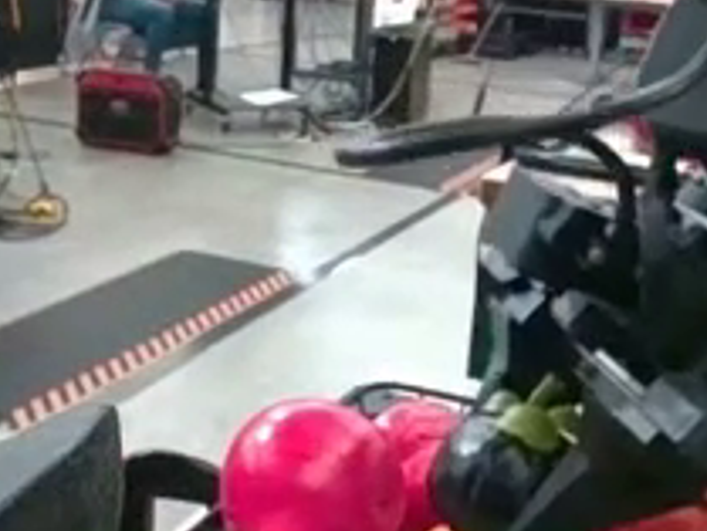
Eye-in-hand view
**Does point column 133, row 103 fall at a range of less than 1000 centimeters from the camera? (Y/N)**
Y

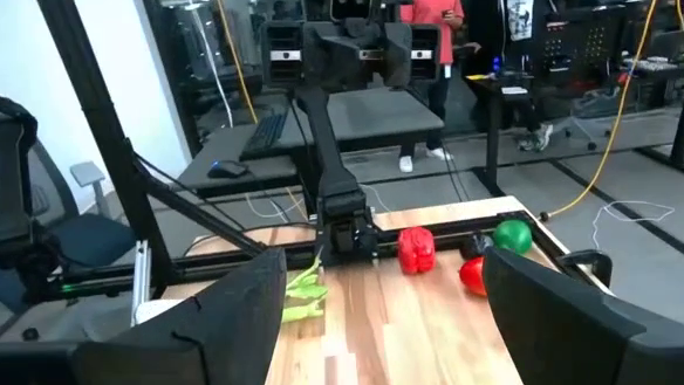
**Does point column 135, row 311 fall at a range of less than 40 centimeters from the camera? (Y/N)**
N

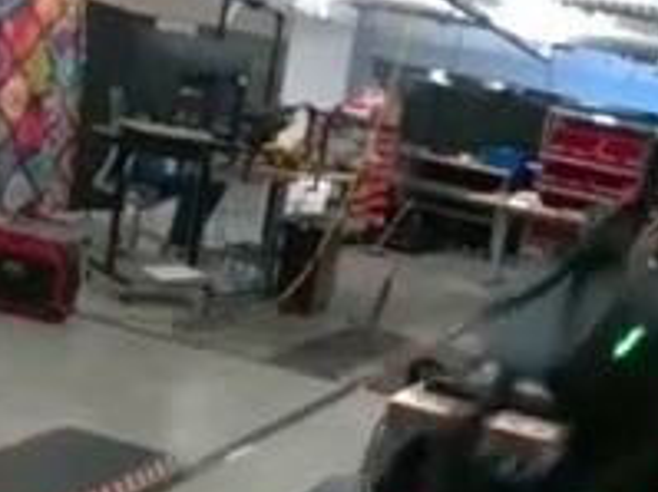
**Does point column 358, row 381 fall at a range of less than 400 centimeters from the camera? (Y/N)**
N

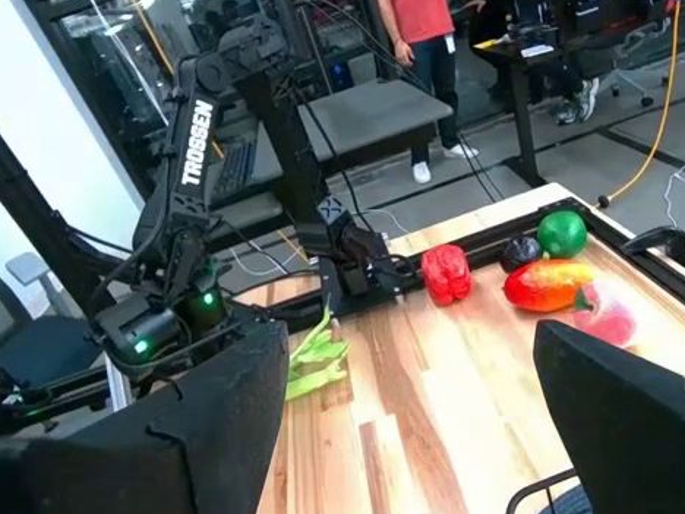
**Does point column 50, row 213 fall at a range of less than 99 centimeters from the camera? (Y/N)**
Y

